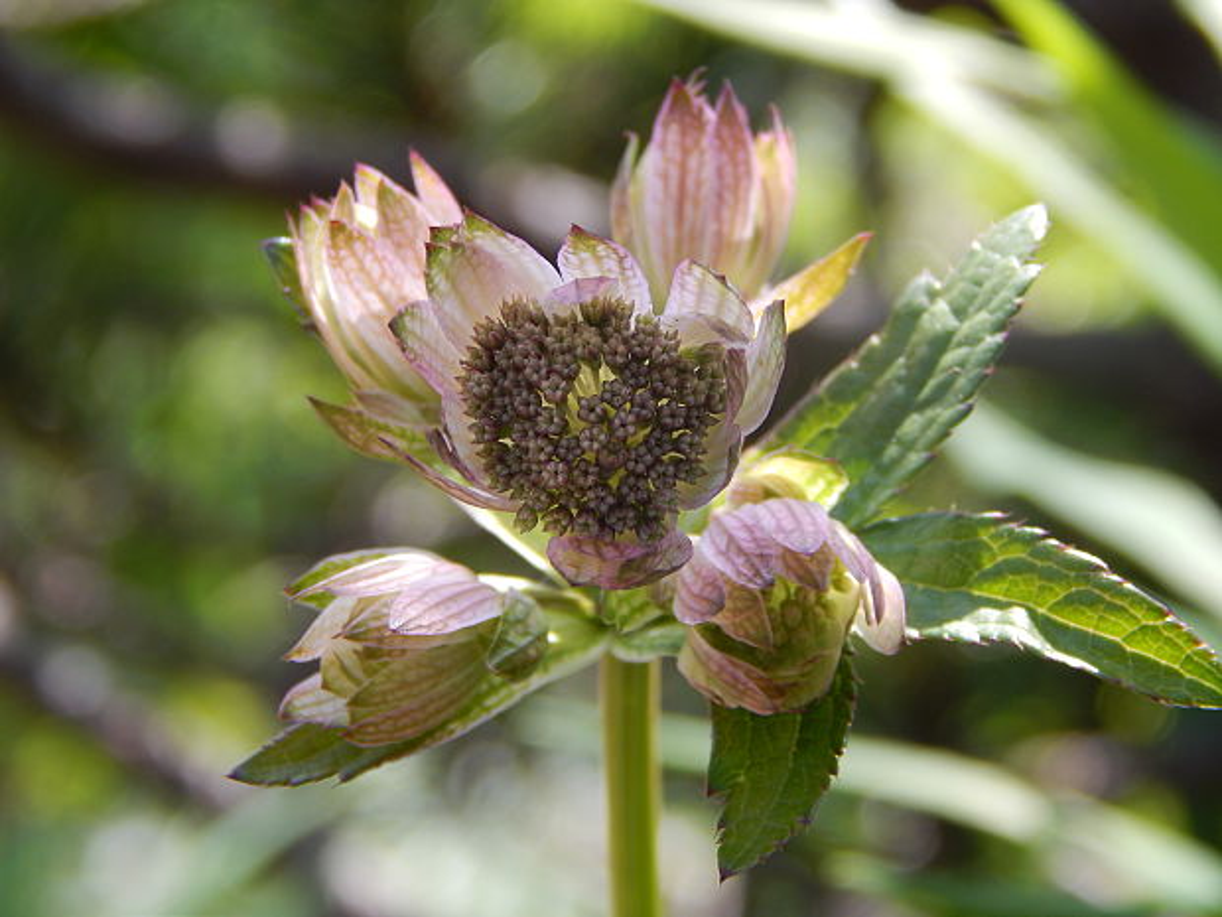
* **depth of the serrated green leaf at (483, 705):** 13.7 cm
